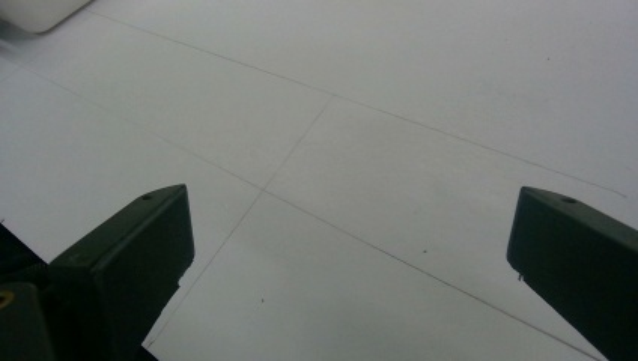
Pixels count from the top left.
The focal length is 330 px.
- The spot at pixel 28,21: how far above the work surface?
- 0.7 in.
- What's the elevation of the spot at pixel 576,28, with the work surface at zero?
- 0.0 in.
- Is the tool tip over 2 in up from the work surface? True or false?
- True.
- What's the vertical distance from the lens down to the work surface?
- 7.3 in.
